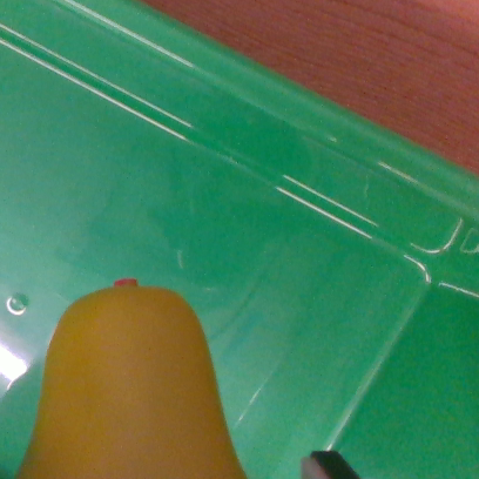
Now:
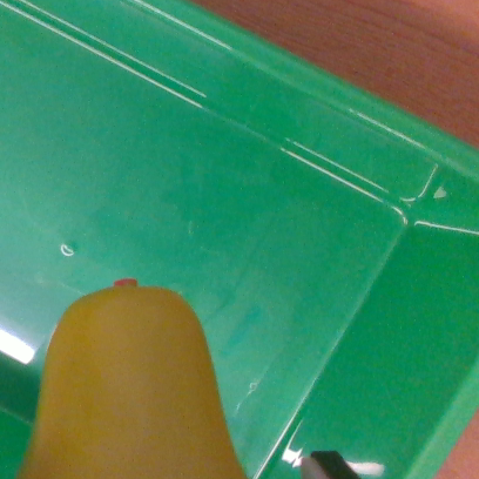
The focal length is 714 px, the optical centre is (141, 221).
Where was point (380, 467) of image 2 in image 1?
out of view
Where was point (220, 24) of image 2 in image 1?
[186, 41]
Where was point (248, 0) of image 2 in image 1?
[234, 4]
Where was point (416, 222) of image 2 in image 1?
[440, 283]
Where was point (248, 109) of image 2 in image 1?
[234, 138]
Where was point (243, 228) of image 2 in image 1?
[229, 281]
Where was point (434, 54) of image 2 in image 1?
[465, 72]
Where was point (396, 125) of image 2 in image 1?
[426, 180]
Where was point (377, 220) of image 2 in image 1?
[393, 274]
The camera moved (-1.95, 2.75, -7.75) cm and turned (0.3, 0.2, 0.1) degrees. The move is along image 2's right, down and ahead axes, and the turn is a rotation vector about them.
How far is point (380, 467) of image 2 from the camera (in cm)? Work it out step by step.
Match in image 1: out of view, so can't triangulate
Depth by eye ≈ 34.2 cm
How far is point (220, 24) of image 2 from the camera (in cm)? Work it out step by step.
Match in image 1: (186, 41)
Lens distortion: small
Corrected for the turn = (186, 41) rotated by (-0.3, -0.2, -0.1) degrees = (183, 45)
Disparity in x = 183 - 220 = -37 px
Pixels from centre = 183 - 141 = 42 px
Depth = (focal length · move right - pixels from centre · move ahead) / disparity = (714 · (-1.95) - 42 · (-7.75)) / (-37) = (-1392.3 - (-325.5)) / (-37) = -1066.8 / (-37) = 28.8 cm
